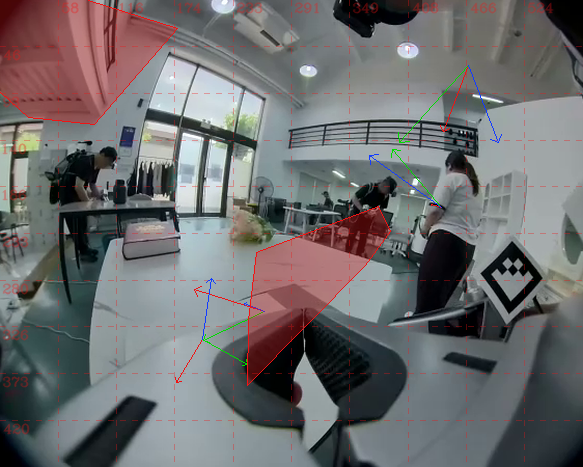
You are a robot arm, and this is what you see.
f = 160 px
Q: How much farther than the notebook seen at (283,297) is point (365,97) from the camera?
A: 339 centimeters farther.
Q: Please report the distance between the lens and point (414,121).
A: The depth is 306 centimeters.
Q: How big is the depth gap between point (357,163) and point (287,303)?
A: 425 centimeters behind.
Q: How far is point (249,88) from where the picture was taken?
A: Around 391 centimeters.
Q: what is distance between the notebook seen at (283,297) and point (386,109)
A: Roughly 567 centimeters in a straight line.
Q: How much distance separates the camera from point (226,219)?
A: About 460 centimeters from the camera.
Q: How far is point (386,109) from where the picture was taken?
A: It's about 343 centimeters away.
